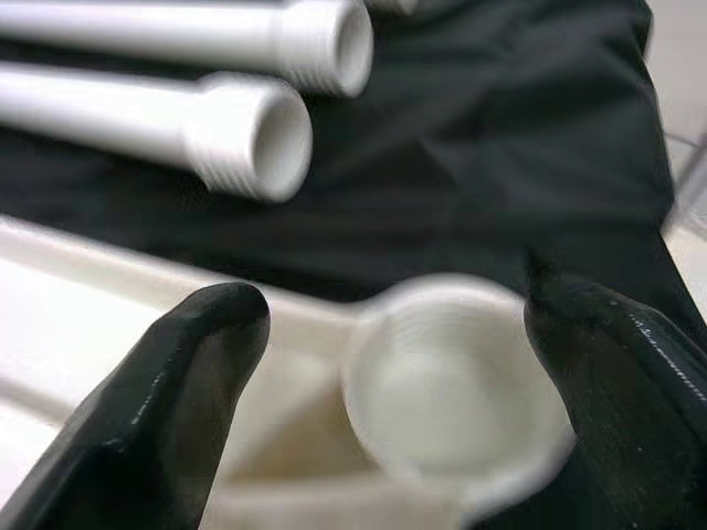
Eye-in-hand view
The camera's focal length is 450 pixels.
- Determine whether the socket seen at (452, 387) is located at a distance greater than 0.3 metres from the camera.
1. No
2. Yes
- 1. No
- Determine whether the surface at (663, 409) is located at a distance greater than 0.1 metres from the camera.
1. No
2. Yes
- 1. No
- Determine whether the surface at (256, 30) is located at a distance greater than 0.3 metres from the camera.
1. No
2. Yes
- 1. No
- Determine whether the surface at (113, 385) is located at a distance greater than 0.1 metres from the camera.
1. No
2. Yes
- 1. No
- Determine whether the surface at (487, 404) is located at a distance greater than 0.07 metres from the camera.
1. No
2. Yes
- 2. Yes
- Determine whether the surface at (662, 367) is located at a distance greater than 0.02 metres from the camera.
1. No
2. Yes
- 2. Yes
